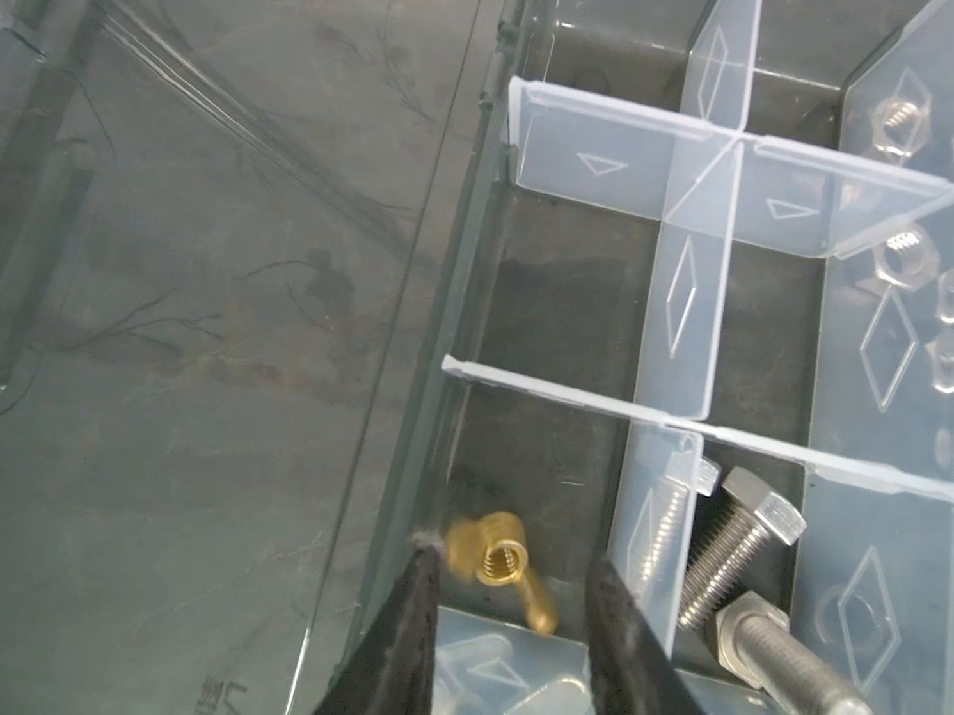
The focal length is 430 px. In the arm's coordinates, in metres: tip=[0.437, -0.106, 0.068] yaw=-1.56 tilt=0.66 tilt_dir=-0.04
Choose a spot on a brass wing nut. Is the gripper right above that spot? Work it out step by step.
Brass wing nut: pixel (499, 563)
Spot straight below the gripper: (503, 522)
Error right in the image ≈ -0.001 m
Error up in the image ≈ -0.012 m
Image right, in the arm's axes = (cos(yaw), sin(yaw)) = (cos(-1.56), sin(-1.56)) = (0.011, -1.000)
Image up, in the arm's axes = (-sin(yaw), cos(yaw)) = (1.000, 0.011)
Move = error right × image right + error up × image up = -0.001 × (0.011, -1.000) + (-0.012) × (1.000, 0.011) = (-0.012, 0.001) m
Target = tip + move = (0.437, -0.106) + (-0.012, 0.001) = (0.425, -0.105) m
Length of the move = √((-0.012)² + 0.001²) = 0.012 m
Lined up (within 0.02 m)? 0.012 < 0.02, so yes
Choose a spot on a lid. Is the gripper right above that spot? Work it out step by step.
Lid: pixel (182, 281)
Spot straight below the gripper: (503, 522)
Error right in the image ≈ -0.117 m
Error up in the image ≈ 0.077 m
Image right, in the arm's axes = (cos(yaw), sin(yaw)) = (cos(-1.56), sin(-1.56)) = (0.011, -1.000)
Image up, in the arm's axes = (-sin(yaw), cos(yaw)) = (1.000, 0.011)
Move = error right × image right + error up × image up = -0.117 × (0.011, -1.000) + 0.077 × (1.000, 0.011) = (0.076, 0.118) m
Target = tip + move = (0.437, -0.106) + (0.076, 0.118) = (0.513, 0.012) m
Length of the move = √(0.076² + 0.118²) = 0.140 m
Lined up (within 0.02 m)? 0.140 ≥ 0.02, so no
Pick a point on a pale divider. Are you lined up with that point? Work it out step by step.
Pale divider: pixel (656, 531)
Spot straight below the gripper: (503, 522)
Error right in the image ≈ 0.039 m
Error up in the image ≈ 0.004 m
Image right, in the arm's axes = (cos(yaw), sin(yaw)) = (cos(-1.56), sin(-1.56)) = (0.011, -1.000)
Image up, in the arm's axes = (-sin(yaw), cos(yaw)) = (1.000, 0.011)
Move = error right × image right + error up × image up = 0.039 × (0.011, -1.000) + 0.004 × (1.000, 0.011) = (0.004, -0.039) m
Target = tip + move = (0.437, -0.106) + (0.004, -0.039) = (0.441, -0.145) m
Length of the move = √(0.004² + (-0.039)²) = 0.039 m
Lined up (within 0.02 m)? 0.039 ≥ 0.02, so no
